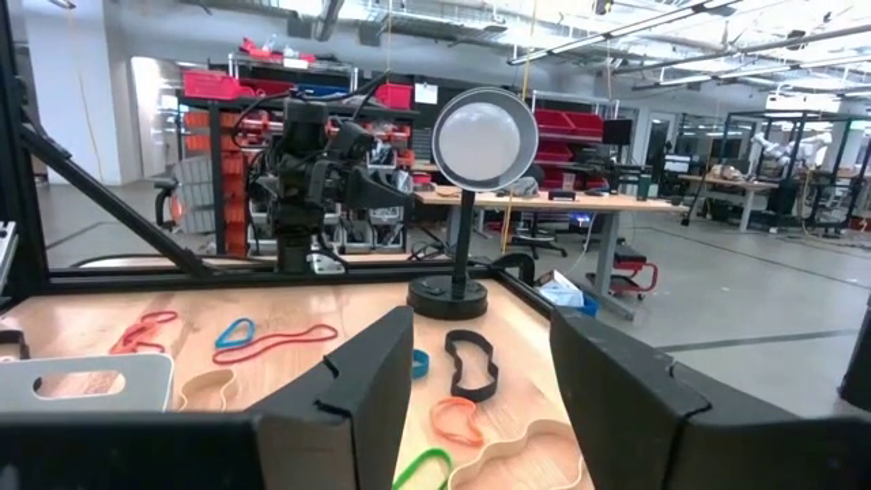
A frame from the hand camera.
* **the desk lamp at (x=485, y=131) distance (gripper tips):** 17 in
